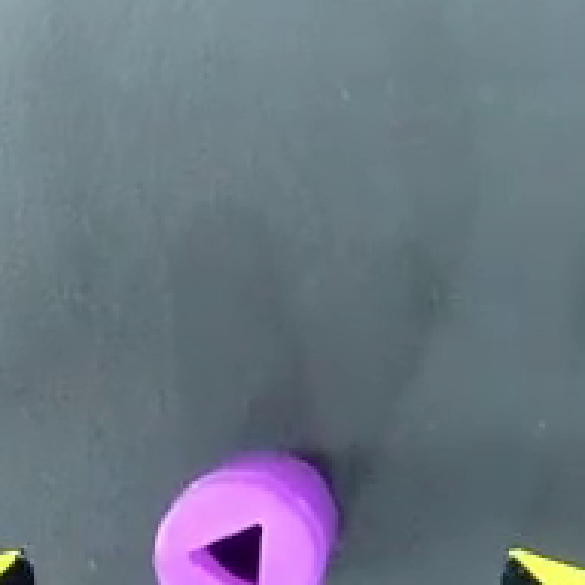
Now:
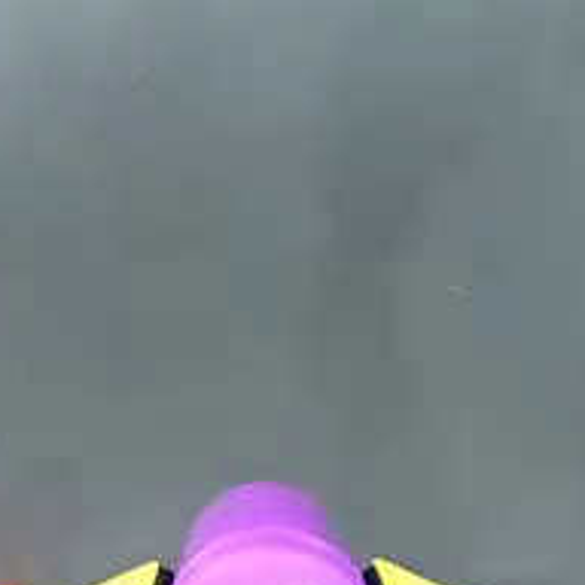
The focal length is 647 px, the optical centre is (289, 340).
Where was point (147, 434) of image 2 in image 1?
out of view
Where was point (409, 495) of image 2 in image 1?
out of view
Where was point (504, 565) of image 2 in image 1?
out of view
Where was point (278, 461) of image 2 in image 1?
out of view
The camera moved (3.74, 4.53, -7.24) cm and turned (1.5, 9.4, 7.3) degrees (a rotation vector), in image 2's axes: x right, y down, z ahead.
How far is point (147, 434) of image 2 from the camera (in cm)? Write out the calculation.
In image 1: out of view, so can't triangulate
Depth ~ 22.2 cm
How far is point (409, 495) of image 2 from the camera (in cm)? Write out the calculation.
In image 1: out of view, so can't triangulate
Depth ~ 22.1 cm
